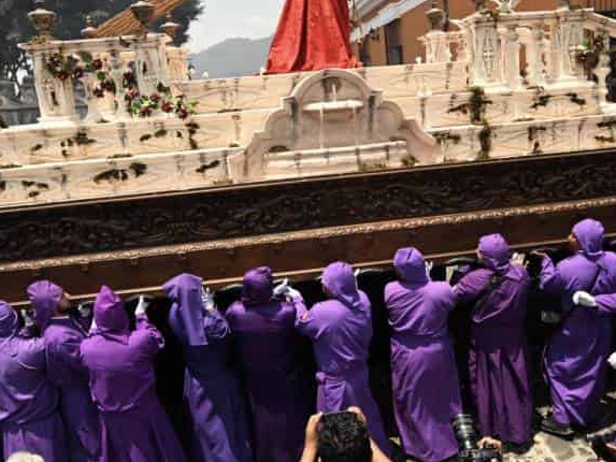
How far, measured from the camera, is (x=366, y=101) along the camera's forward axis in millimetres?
5401

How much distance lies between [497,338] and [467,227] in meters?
1.44

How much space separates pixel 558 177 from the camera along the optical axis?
19.0 ft

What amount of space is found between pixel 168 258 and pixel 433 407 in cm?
304

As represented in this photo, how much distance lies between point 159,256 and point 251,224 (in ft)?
3.31

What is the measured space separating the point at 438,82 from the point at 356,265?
11.4ft

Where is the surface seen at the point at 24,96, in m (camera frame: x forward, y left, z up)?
(29.83, 16.74, 8.11)

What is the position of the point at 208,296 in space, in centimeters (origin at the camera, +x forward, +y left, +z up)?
(439, 85, -54)

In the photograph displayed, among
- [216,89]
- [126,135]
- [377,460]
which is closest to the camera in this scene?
[377,460]

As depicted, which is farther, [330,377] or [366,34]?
[366,34]

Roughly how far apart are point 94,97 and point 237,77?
1.97 meters

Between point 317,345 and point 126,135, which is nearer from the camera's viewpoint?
point 317,345

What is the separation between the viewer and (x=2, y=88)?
24659 mm

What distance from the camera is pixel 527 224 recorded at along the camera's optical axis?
5804 millimetres

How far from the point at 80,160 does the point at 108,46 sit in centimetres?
185

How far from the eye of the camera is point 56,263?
17.5ft

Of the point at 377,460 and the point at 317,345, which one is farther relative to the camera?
the point at 317,345

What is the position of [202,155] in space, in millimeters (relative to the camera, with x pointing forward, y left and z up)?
(5288, 1102, 820)

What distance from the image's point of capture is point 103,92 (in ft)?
21.0

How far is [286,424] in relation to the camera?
4.78 metres

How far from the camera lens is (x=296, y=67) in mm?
7204

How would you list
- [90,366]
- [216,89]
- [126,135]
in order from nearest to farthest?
[90,366] < [126,135] < [216,89]

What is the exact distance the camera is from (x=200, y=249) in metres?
5.42
